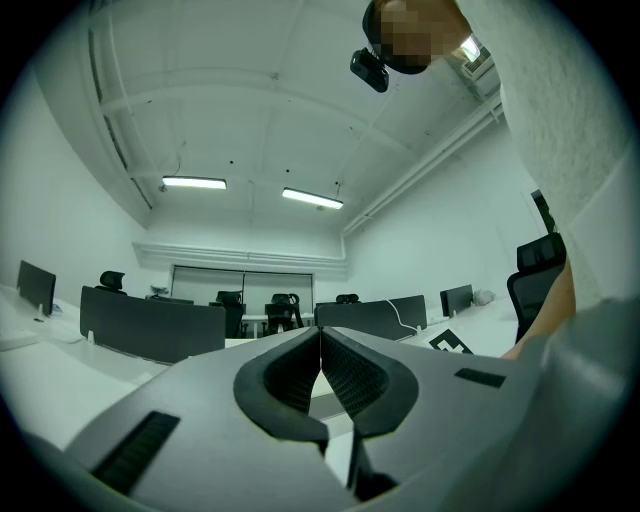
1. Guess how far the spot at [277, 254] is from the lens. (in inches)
Approx. 128.0 in
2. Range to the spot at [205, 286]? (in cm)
Approx. 307.7 cm
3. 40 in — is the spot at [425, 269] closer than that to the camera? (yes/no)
No
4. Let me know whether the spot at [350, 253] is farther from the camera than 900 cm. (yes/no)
No
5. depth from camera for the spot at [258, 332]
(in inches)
Approx. 109.4 in
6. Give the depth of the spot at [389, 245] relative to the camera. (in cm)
Approx. 306.2 cm
